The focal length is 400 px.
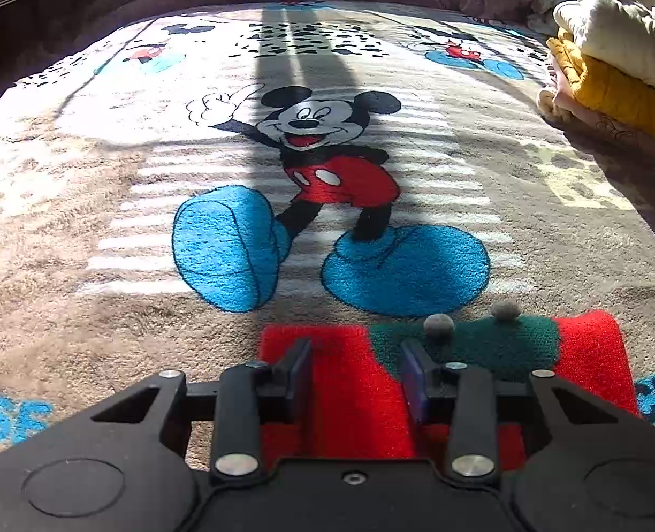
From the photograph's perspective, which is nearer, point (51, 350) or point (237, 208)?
point (51, 350)

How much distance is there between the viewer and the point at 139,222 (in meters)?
0.270

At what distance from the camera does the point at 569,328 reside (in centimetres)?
17.1

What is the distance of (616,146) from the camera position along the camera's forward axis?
40.6 centimetres

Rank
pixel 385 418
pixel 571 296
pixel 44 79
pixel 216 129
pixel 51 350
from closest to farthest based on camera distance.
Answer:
1. pixel 385 418
2. pixel 51 350
3. pixel 571 296
4. pixel 216 129
5. pixel 44 79

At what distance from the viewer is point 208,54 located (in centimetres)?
59.5

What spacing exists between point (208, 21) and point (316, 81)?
1.809 feet

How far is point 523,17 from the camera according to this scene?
105.0cm

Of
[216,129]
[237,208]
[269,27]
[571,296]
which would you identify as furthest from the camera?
[269,27]

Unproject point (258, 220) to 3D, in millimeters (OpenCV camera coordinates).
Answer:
(-48, -31, 275)

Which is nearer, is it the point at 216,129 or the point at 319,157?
the point at 319,157

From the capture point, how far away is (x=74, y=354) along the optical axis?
0.188 m

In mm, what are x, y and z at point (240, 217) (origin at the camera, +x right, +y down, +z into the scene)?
(-62, -34, 277)

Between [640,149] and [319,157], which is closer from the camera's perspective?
[319,157]

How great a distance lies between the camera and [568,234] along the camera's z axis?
0.924 feet

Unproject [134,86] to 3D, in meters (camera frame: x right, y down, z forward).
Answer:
(-0.283, -0.254, 0.485)

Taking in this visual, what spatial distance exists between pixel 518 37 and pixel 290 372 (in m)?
1.134

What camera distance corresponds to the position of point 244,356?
19.7cm

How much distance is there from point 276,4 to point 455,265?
108.0cm

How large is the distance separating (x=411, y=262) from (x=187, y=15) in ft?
3.268

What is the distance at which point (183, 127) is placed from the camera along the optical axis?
385 millimetres

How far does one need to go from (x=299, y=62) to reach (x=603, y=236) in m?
0.470
